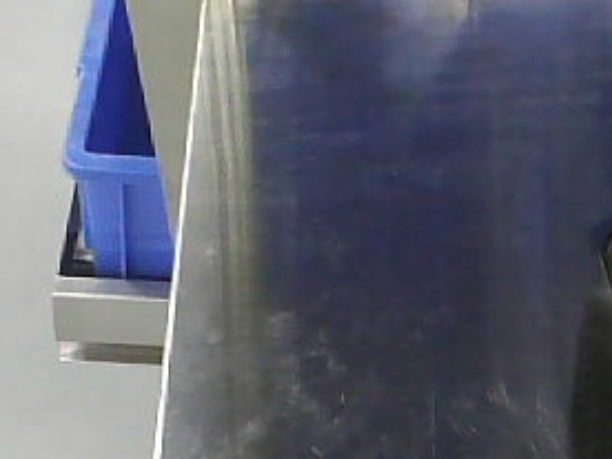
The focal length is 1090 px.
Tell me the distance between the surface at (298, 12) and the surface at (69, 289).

53 cm

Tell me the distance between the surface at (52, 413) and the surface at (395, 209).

103 cm

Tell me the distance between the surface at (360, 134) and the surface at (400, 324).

10 cm

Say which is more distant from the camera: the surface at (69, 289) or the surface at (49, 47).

The surface at (49, 47)

